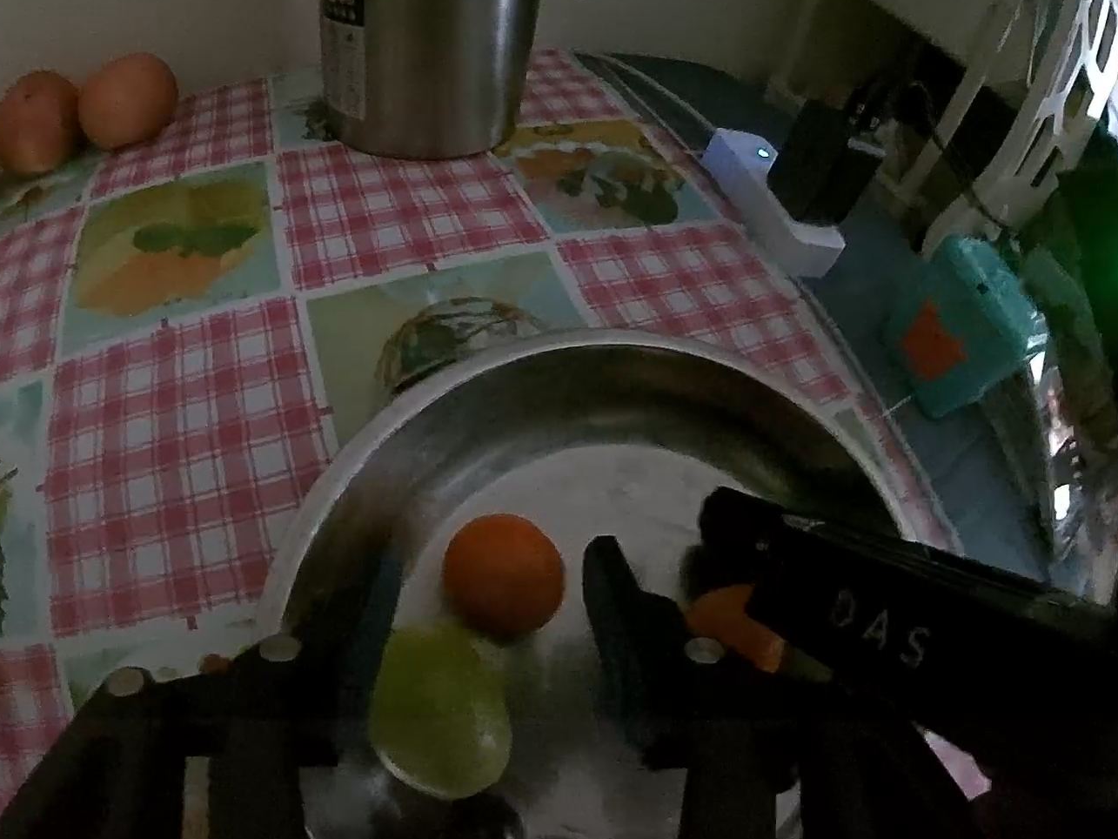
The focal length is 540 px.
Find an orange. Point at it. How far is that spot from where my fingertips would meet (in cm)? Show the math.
Where the fingertips would meet: pixel (484, 545), depth: about 13.1 cm
Orange: pixel (504, 572), depth: about 14.1 cm
Forward = object depth - fingertip depth = 14.1 - 13.1 = 1.0 cm
Right of the fingertips: about 0.5 cm
Down from the fingertips: about 1.1 cm
Straight-line distance = sqrt(forward^2 + right^2 + down^2) = sqrt(1.0^2 + 0.5^2 + 1.1^2) = 1.6 cm
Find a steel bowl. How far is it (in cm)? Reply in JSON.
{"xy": [565, 360], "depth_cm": 18.2}
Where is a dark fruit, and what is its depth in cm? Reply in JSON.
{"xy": [451, 830], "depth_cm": 11.4}
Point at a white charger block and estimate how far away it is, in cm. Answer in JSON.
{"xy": [803, 246], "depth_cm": 25.8}
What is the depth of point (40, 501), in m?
0.156
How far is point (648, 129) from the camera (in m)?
0.336
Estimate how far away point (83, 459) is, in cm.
16.9
